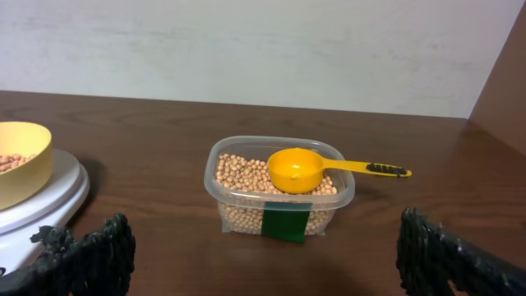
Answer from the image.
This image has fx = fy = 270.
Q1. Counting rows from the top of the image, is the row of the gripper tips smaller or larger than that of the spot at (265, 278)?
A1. The row number is smaller for the gripper tips.

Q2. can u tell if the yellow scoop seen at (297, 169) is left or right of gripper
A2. For the yellow scoop seen at (297, 169), it's right.

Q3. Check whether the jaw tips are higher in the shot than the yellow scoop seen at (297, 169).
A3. No.

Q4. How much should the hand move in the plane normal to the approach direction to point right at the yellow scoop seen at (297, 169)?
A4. The gripper should go 0.039 meters to the right and 0.075 meters down.

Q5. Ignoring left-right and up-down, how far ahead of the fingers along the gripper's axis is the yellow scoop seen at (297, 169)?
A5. It's 0.188 meters.

